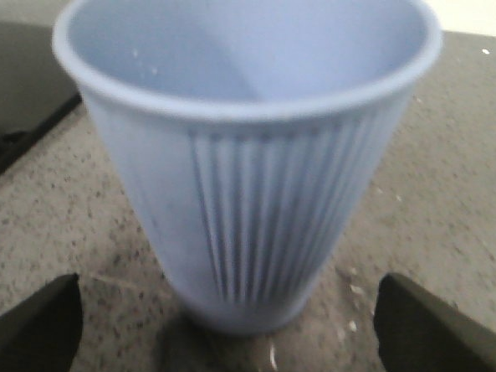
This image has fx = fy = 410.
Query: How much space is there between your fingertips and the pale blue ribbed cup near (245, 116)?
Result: 6.9 centimeters.
